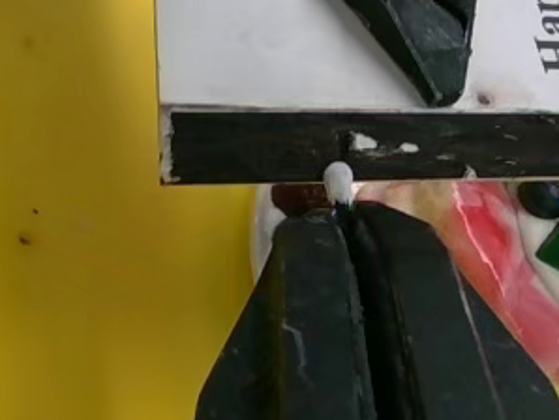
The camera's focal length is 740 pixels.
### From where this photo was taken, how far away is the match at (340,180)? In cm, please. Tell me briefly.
10.2 centimeters or so.

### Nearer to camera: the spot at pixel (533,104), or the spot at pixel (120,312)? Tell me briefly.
Should be the spot at pixel (533,104).

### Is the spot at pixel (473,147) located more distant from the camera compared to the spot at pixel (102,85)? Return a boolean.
false

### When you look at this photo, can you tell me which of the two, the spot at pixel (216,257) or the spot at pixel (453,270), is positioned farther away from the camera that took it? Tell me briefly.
The spot at pixel (216,257) is the farther one.

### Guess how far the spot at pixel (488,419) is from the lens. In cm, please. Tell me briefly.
Looks like 6.2 centimeters.

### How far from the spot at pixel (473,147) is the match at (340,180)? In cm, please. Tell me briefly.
The distance is about 2.2 centimeters.

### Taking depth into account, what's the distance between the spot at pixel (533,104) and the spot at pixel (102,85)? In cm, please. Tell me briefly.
Approximately 12.8 centimeters.

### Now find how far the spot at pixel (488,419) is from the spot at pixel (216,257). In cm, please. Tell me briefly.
Roughly 15.0 centimeters.

